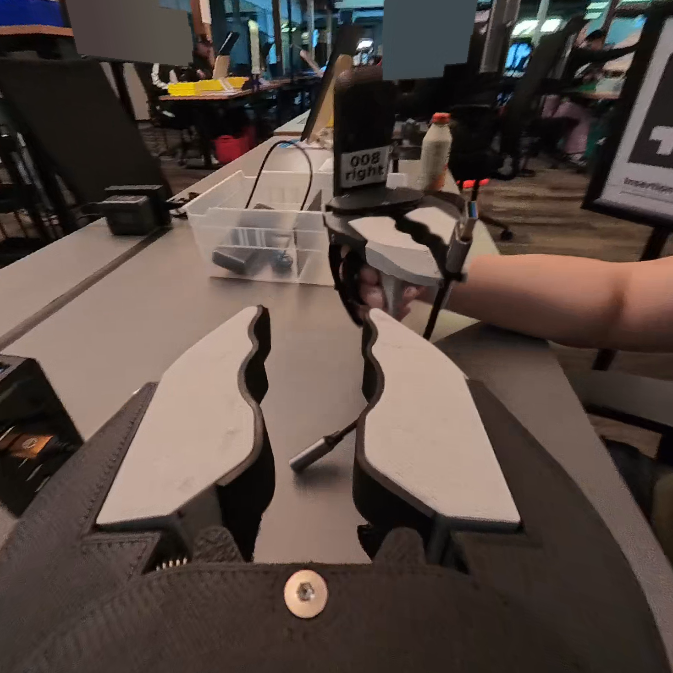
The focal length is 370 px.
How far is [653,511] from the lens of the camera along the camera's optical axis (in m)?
0.379

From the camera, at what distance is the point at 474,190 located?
215.1 cm

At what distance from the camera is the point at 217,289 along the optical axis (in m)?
0.495

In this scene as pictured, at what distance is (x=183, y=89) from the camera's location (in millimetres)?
3755

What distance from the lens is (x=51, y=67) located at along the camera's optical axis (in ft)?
2.725

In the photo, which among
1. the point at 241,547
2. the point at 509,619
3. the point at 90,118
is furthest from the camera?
the point at 90,118

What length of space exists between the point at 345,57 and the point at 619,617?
1121 mm

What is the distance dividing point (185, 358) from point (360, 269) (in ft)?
0.567

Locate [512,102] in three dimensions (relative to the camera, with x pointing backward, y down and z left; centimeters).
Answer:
(-195.2, -120.9, -90.0)

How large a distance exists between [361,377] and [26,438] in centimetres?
25.4

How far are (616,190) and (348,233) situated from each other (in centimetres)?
70.2

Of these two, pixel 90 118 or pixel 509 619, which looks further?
pixel 90 118

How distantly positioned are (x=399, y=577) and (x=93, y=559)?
0.047 metres

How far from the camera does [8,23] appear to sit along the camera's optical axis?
1661mm

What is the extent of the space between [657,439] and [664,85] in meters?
0.996

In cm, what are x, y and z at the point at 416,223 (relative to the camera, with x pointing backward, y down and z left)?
(-24.6, -7.4, -5.1)

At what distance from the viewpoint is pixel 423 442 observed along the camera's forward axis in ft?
0.254

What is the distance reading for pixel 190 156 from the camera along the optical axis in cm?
466.8

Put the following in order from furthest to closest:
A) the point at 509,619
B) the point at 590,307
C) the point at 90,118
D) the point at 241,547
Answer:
the point at 90,118 > the point at 590,307 > the point at 241,547 > the point at 509,619

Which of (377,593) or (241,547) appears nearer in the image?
(377,593)

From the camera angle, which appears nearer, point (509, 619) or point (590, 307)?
point (509, 619)

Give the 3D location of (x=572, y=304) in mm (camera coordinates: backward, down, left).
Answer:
(-372, -32, -228)

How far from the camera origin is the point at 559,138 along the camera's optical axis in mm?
4251
